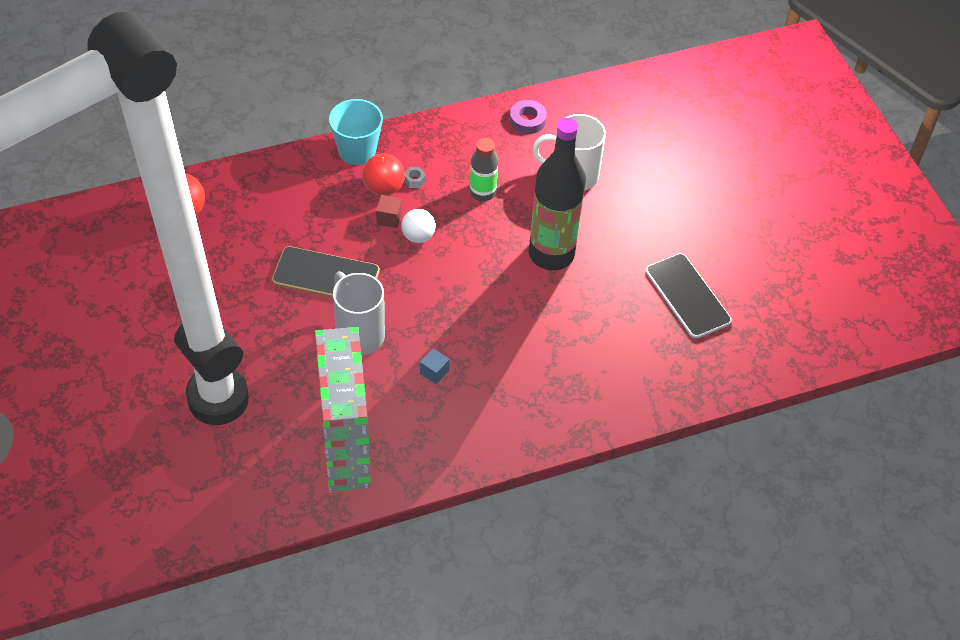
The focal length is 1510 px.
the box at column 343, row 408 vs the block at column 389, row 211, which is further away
block
